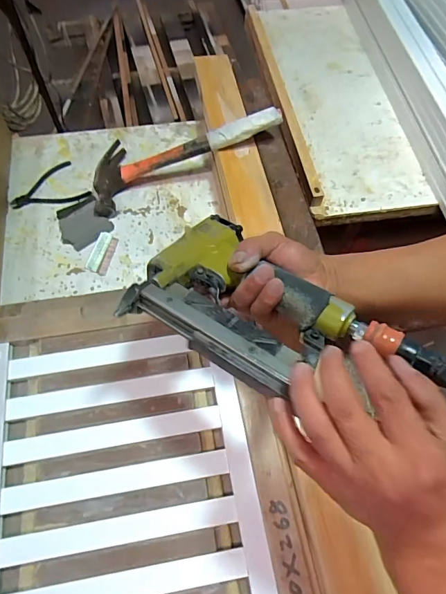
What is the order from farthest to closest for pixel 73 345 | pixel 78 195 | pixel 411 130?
pixel 411 130
pixel 78 195
pixel 73 345

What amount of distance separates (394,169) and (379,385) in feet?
1.831

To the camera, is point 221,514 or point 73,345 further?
point 73,345

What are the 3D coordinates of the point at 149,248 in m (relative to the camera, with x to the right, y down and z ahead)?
(-0.107, -0.069, 0.577)

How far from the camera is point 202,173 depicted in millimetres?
650

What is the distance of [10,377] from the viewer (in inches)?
17.51

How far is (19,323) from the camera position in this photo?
1.562 feet

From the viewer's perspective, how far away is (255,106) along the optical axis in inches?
25.59

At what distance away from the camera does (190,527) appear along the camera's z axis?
0.380 m

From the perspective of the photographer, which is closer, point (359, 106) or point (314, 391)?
point (314, 391)

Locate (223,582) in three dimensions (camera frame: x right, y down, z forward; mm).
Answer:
(0, 265, 360)

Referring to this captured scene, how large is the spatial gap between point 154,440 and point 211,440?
0.061 meters

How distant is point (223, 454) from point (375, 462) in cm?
22.9

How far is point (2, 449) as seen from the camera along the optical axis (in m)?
0.408

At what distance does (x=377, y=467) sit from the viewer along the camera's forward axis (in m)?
0.217

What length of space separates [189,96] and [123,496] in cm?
166.4

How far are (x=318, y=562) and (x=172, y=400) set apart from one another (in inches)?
8.23

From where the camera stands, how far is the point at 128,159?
65.5 cm

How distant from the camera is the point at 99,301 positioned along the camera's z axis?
0.506 meters

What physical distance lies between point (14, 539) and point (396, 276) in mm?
438

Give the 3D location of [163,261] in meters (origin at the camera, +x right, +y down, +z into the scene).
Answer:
(-0.052, -0.030, 0.347)

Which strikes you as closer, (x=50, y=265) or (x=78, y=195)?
(x=50, y=265)

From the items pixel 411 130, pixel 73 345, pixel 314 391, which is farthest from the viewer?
pixel 411 130
